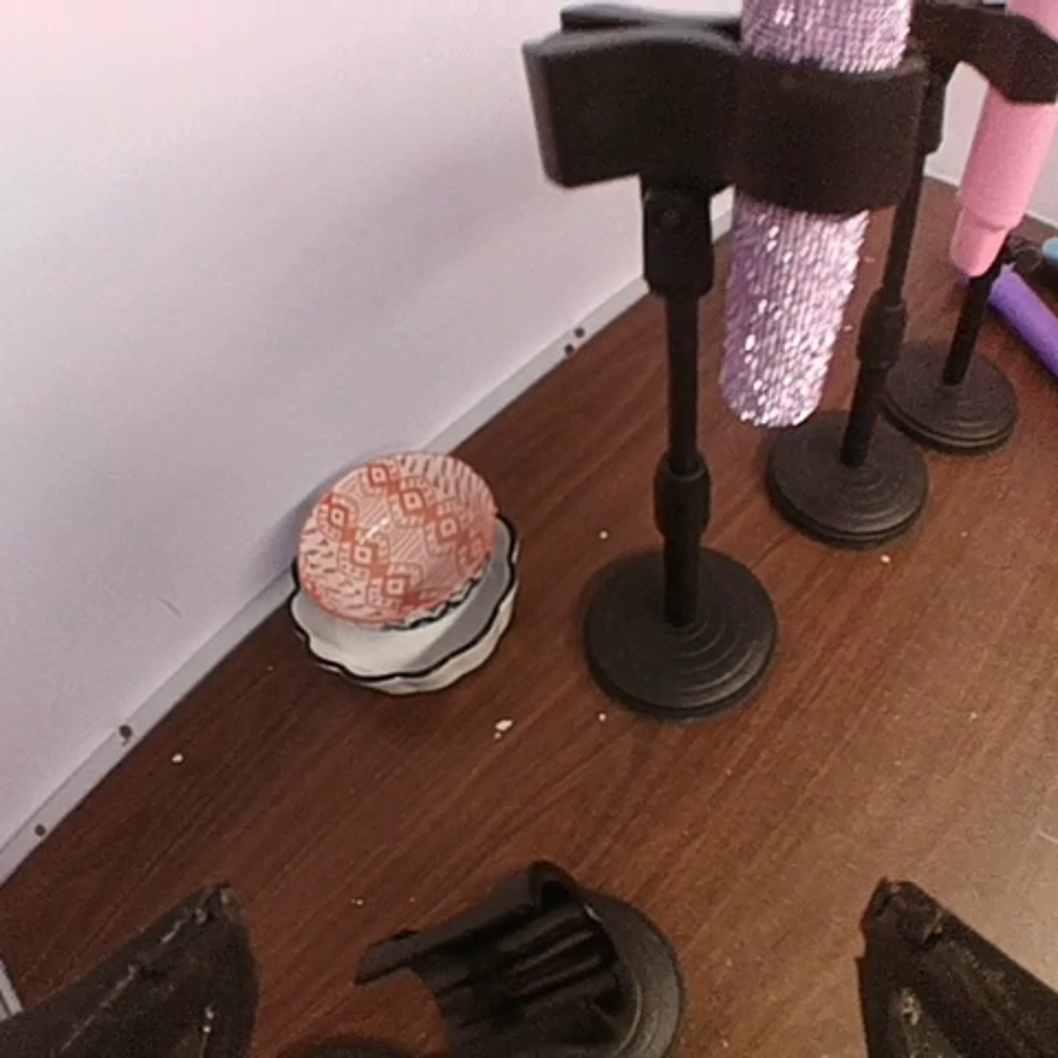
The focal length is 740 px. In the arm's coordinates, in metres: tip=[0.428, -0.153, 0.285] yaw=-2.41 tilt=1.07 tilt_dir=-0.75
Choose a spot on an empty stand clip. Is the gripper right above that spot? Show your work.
Empty stand clip: at (523, 953)
Where the gripper would land: (607, 969)
Gap right in the image ~ -0.017 m
Gap up in the image ~ 0.003 m
Image right, in the arm's axes = (cos(yaw), sin(yaw)) = (cos(-2.41), sin(-2.41)) = (-0.744, -0.668)
Image up, in the arm's axes = (-sin(yaw), cos(yaw)) = (0.668, -0.744)
Move = gap right * image right + gap up * image up = -0.017 * (-0.744, -0.668) + 0.003 * (0.668, -0.744) = (0.015, 0.009) m
New position = tip + move = (0.428, -0.153) + (0.015, 0.009) = (0.443, -0.144) m
Length of the move = sqrt(0.015**2 + 0.009**2) = 0.017 m
Lined up (within 0.02 m)? 0.017 < 0.02, so yes
